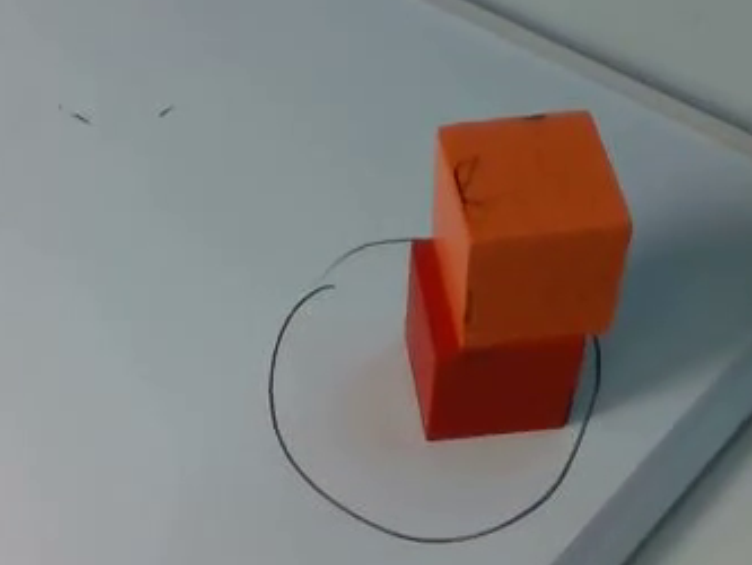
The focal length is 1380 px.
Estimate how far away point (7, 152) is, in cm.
58.0
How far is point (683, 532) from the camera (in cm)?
46.2
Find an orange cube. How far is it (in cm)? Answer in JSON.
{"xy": [529, 222], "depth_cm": 41.3}
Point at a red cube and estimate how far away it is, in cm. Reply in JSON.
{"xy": [495, 387], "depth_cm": 46.5}
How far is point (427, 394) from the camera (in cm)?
46.8
